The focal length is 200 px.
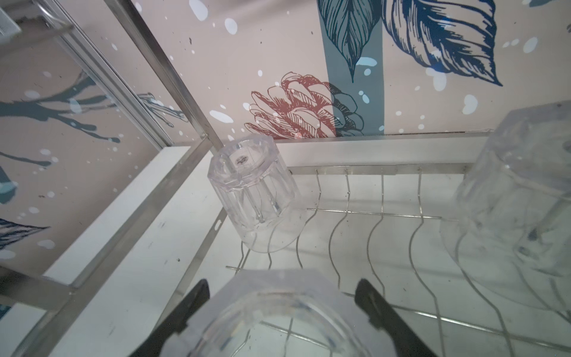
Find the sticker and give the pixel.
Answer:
[241,160]

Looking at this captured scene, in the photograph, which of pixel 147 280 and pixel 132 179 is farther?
pixel 132 179

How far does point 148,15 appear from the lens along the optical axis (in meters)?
0.383

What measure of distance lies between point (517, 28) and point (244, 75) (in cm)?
38.8

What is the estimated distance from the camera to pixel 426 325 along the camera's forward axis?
6.88 inches

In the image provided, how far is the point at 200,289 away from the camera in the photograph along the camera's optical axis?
0.085m

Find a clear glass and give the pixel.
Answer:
(278, 318)

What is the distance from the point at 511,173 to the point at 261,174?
14.7cm

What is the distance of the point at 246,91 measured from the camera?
0.424 m

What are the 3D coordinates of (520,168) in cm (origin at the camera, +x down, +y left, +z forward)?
(-0.3, -11.4, 9.6)

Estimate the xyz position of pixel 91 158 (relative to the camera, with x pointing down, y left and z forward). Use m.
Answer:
(-0.040, 0.492, 0.509)

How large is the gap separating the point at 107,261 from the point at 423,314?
0.259m

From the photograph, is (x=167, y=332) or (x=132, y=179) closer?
(x=167, y=332)

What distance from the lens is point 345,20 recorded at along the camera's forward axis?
0.937ft

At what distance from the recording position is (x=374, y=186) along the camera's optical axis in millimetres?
283

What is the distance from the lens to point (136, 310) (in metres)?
0.279

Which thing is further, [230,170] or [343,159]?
[343,159]

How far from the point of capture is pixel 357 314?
72 millimetres

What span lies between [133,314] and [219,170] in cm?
25.5
